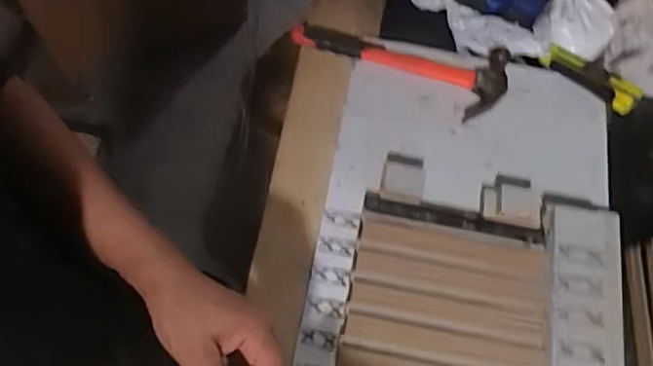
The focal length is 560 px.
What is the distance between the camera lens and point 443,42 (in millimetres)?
700

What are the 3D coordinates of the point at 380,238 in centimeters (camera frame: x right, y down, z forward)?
(5.3, 5.5, 54.9)

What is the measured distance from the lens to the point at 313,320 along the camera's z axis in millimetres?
531

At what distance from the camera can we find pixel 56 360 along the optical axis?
1.398 ft

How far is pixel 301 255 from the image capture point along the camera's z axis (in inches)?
23.22

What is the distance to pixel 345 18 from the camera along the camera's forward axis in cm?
76.3

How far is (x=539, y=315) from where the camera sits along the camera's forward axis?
51.7cm

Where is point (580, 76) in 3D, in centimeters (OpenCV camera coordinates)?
(29.6, -12.4, 64.7)

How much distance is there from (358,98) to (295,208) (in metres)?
0.14

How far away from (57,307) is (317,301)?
0.23 m

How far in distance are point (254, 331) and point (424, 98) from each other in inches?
14.46

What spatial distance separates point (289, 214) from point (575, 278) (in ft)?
0.96

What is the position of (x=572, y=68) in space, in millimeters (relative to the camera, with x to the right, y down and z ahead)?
(288, -134, 650)

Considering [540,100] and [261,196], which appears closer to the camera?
[540,100]

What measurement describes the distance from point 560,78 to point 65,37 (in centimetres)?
112.8

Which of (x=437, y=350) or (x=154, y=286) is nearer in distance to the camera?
(x=154, y=286)

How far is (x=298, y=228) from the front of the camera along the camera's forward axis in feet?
1.96

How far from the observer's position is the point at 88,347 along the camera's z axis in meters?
0.43

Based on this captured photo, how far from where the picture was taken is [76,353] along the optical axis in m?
0.43

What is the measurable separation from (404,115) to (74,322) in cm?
39.4

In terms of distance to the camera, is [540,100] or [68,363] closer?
[68,363]

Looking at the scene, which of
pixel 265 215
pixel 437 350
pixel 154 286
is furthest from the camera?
pixel 265 215

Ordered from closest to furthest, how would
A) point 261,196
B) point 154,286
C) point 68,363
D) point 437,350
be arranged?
point 154,286 < point 68,363 < point 437,350 < point 261,196
